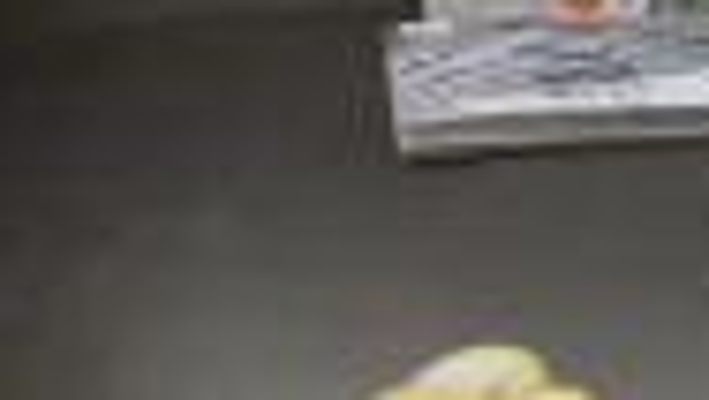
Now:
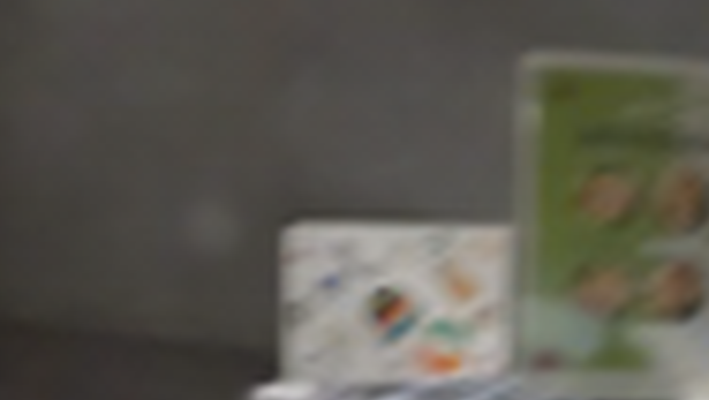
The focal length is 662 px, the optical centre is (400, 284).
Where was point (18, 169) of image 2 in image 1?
out of view
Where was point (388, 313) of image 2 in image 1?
out of view
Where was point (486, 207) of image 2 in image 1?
out of view
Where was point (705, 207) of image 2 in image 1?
out of view
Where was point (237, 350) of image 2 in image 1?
[369, 9]
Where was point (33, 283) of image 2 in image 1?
out of view
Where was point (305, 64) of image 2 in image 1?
out of view
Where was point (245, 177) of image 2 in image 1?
out of view
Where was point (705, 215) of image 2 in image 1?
out of view
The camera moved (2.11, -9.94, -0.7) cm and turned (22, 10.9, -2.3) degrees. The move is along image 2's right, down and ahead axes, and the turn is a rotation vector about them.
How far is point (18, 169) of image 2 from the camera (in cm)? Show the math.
Same point in image 1: out of view, so can't triangulate
Depth by eye: about 67.8 cm
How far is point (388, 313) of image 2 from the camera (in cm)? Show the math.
Same point in image 1: out of view, so can't triangulate
Depth by eye: about 63.2 cm
